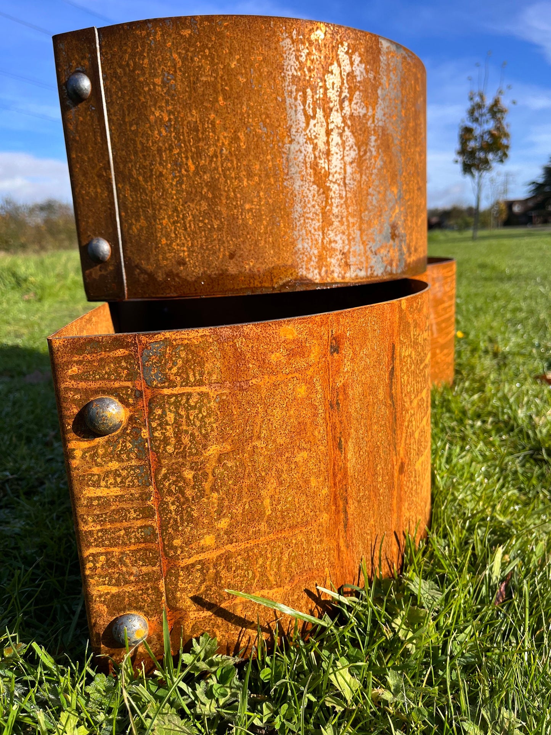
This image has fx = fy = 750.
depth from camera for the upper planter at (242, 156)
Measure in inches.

Estimated at 28.3 inches.

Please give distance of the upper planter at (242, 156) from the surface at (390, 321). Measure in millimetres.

The distance is about 215 millimetres.

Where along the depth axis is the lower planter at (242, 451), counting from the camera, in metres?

The lower planter at (242, 451) sits about 0.653 metres away.

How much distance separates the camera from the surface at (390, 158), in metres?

The surface at (390, 158) sits about 0.805 metres away.

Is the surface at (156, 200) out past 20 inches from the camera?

yep

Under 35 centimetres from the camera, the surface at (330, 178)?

nope

